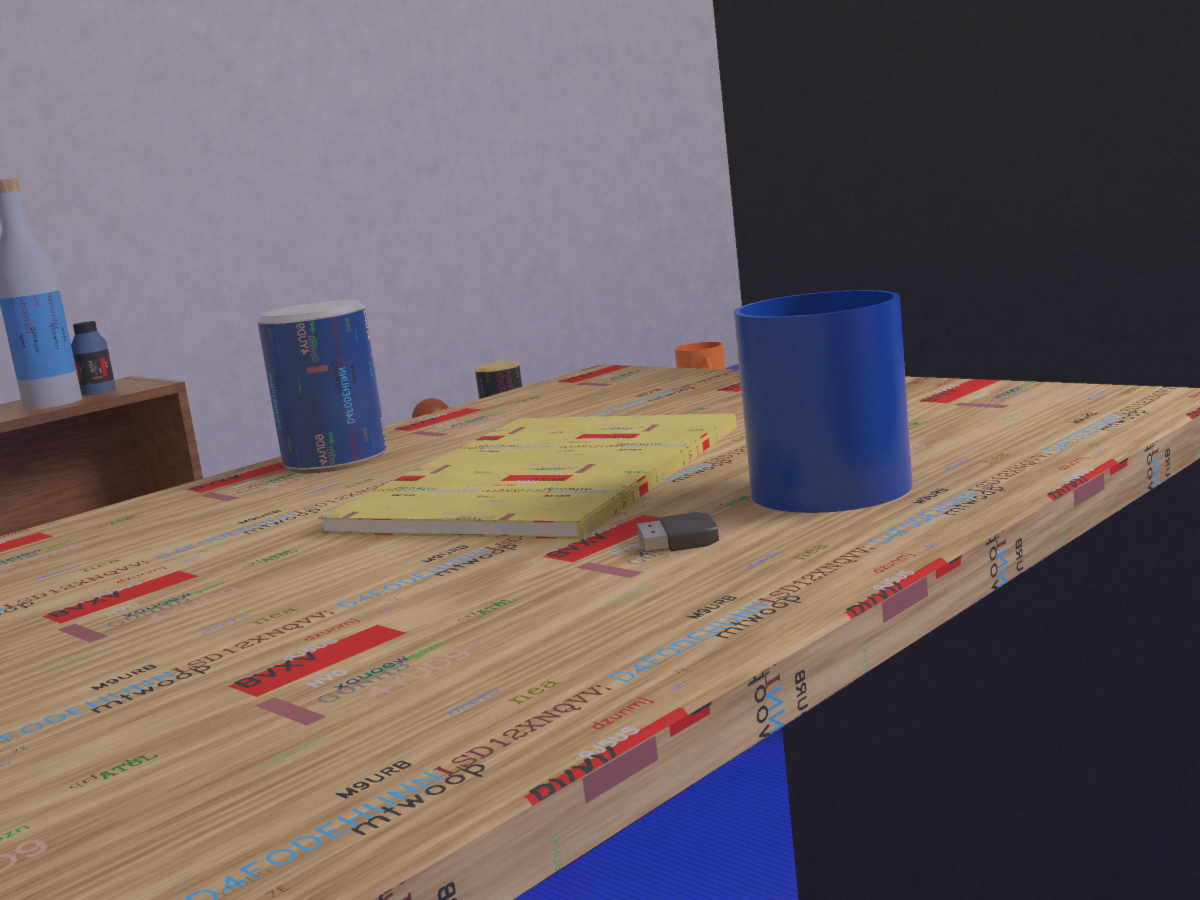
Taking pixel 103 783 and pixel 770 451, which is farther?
pixel 770 451

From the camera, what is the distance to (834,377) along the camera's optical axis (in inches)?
26.30

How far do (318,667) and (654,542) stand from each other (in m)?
0.178

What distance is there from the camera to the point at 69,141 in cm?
361.3

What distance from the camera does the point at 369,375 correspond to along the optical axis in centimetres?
92.6

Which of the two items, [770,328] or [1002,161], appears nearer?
[770,328]

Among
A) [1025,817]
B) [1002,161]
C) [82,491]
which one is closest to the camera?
[1002,161]

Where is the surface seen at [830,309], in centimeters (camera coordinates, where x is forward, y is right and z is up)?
(74.1, 12.8, 7.8)

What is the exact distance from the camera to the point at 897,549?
2.016 ft

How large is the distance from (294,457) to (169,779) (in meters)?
0.470

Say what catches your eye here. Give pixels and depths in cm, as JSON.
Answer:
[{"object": "can", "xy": [323, 386], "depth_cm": 90.2}, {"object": "plug", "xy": [679, 532], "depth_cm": 64.9}]

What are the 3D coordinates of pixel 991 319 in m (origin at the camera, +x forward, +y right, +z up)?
(1.194, 0.350, 0.117)

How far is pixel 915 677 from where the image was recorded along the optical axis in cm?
134.8

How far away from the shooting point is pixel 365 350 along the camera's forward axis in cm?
92.2

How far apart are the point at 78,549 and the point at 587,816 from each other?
1.548 feet

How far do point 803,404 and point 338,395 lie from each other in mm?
364

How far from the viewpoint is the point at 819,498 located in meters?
0.684

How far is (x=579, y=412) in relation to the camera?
1.018m
